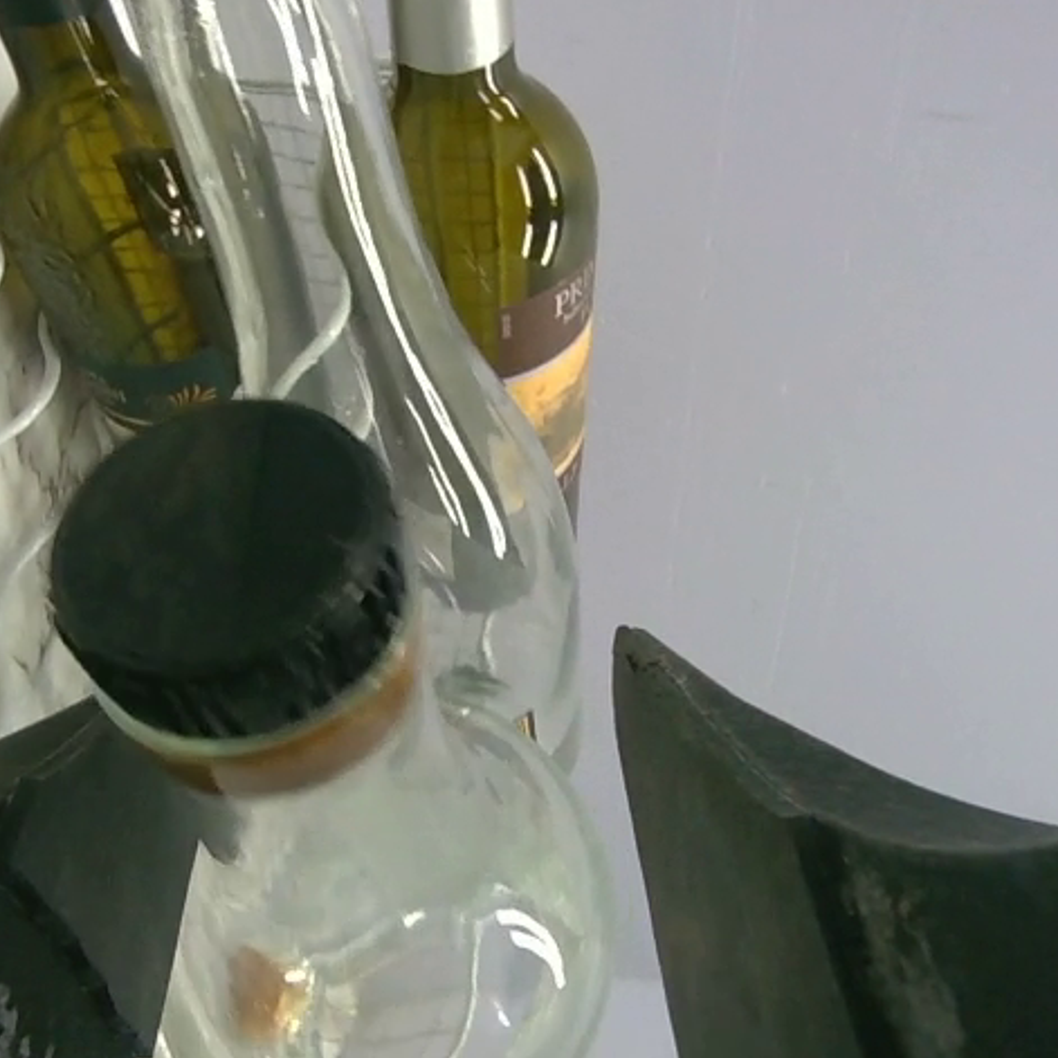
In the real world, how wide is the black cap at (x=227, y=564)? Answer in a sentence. My estimate is 2.8 cm.
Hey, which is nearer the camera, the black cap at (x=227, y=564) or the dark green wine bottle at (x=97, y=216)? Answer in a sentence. The black cap is nearer.
